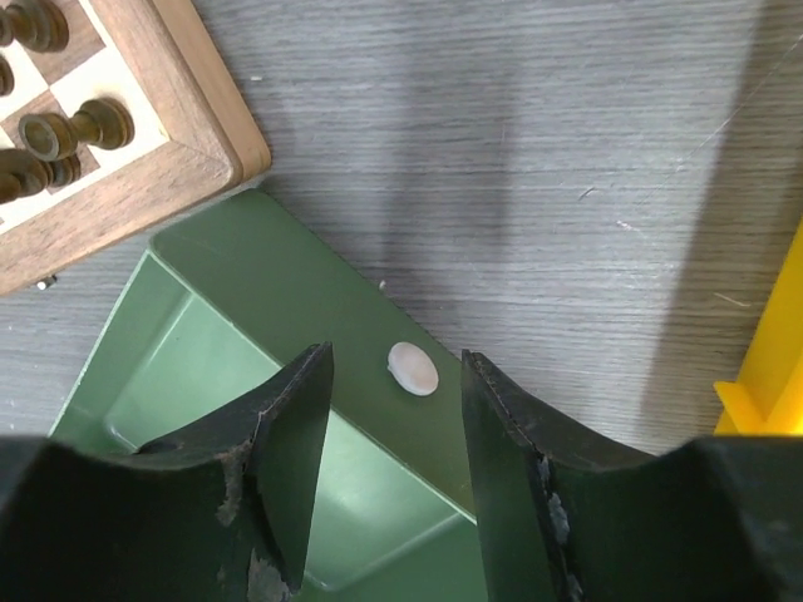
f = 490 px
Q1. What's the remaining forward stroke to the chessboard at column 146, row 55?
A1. 8 centimetres

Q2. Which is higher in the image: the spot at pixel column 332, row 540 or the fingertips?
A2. The fingertips

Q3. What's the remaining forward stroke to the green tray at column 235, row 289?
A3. 2 centimetres

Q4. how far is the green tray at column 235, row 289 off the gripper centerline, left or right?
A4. 5 centimetres left

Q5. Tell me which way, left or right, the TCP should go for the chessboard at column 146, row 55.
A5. Left

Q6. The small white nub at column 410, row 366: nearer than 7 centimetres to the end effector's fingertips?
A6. Yes

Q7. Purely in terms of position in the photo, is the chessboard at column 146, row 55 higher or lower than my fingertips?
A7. Higher

